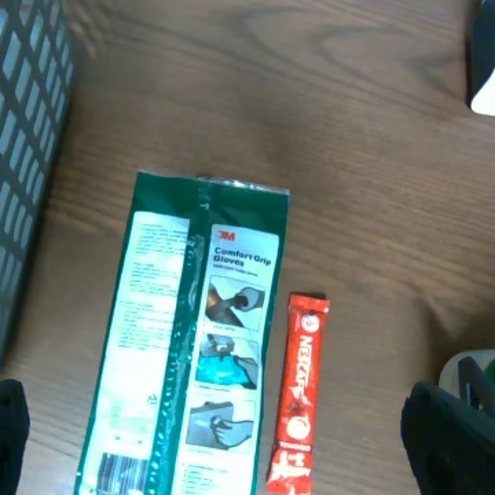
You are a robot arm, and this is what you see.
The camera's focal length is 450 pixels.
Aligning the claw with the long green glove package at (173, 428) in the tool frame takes 3 centimeters to the left and 20 centimeters down.
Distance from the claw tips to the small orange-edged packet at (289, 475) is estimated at 29 centimeters.
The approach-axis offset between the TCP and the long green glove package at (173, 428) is 18 centimeters.
